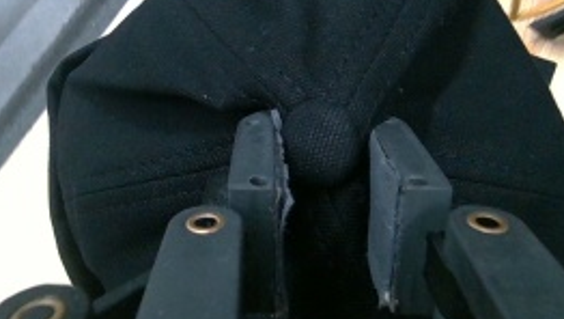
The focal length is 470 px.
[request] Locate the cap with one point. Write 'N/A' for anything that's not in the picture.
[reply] (418, 48)
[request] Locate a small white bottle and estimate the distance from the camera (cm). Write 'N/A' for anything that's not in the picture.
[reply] N/A
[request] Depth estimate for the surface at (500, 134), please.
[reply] about 12.3 cm
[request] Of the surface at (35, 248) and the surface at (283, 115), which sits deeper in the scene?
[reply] the surface at (35, 248)
